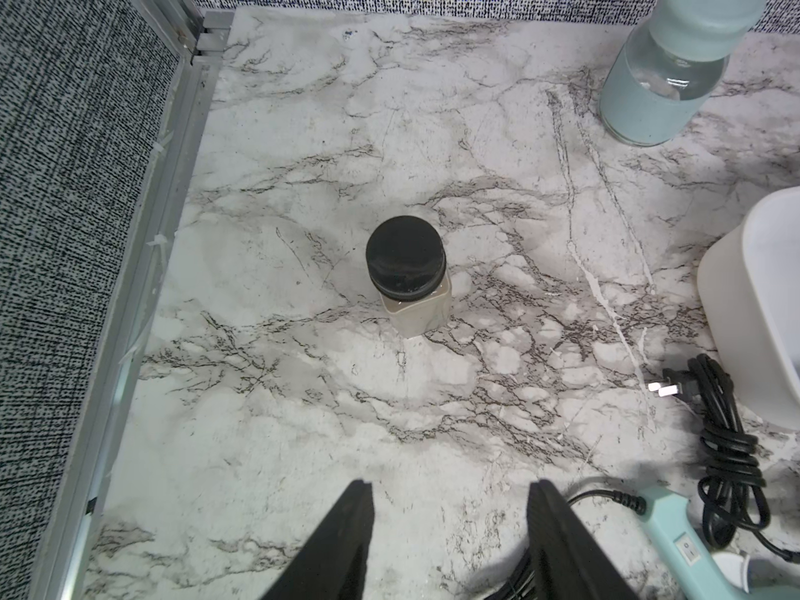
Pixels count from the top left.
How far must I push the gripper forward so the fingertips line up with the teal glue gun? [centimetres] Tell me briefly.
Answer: 5.9 cm from the fingertips.
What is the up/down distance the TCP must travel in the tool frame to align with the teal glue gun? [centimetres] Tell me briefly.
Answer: Looks like 15.3 cm down.
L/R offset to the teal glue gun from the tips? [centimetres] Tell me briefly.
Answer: It's 16.3 cm to the right.
